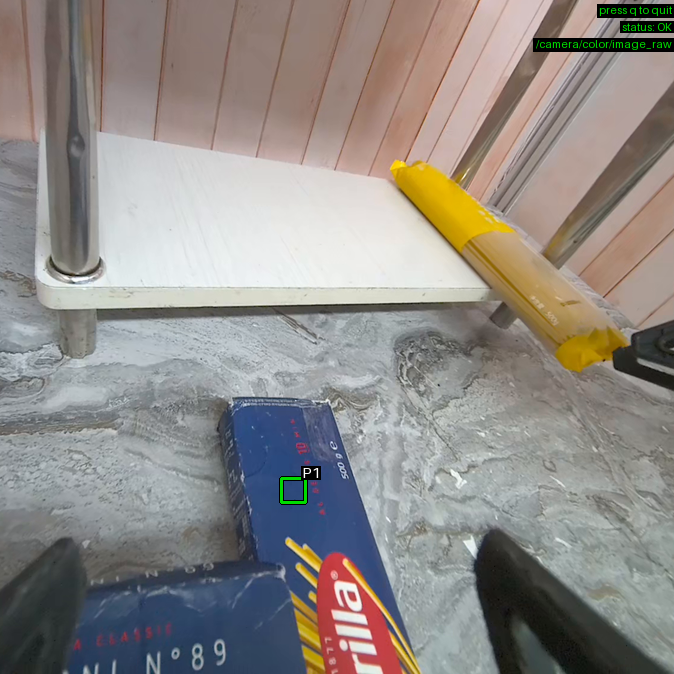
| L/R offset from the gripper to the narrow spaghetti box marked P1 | 1.0 cm right |
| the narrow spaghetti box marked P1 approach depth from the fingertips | 9.2 cm |
